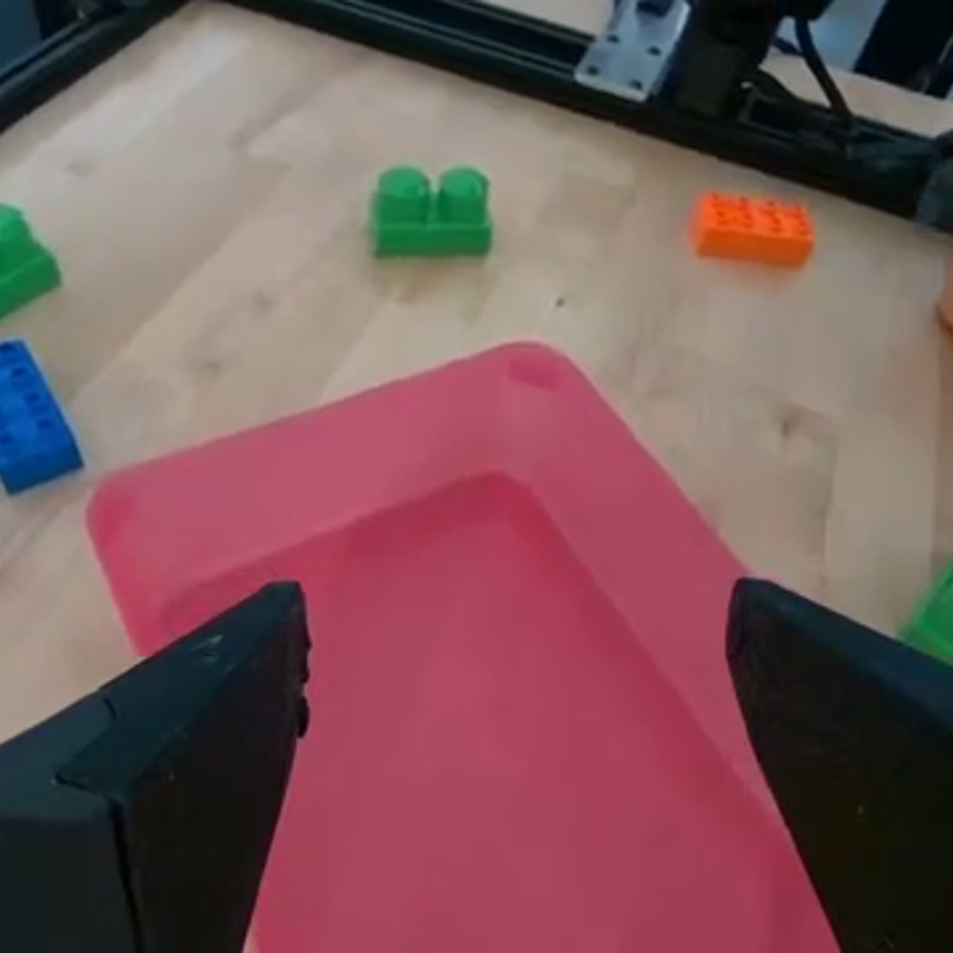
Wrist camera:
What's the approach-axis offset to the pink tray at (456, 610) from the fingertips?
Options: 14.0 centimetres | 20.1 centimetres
20.1 centimetres
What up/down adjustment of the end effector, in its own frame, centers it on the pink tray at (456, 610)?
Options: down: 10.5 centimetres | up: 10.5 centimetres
down: 10.5 centimetres
